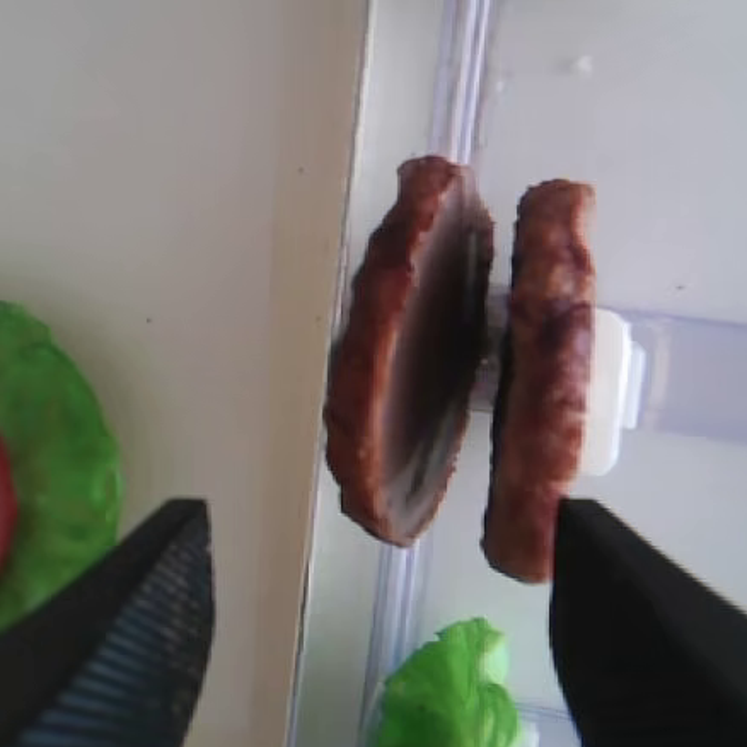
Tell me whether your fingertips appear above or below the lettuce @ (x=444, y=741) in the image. above
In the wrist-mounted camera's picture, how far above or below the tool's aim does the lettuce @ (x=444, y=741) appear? 4.9 inches down
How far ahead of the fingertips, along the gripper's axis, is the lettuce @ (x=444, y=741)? 3.5 inches
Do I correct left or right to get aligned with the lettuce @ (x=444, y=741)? right
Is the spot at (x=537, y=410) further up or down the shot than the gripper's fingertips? up
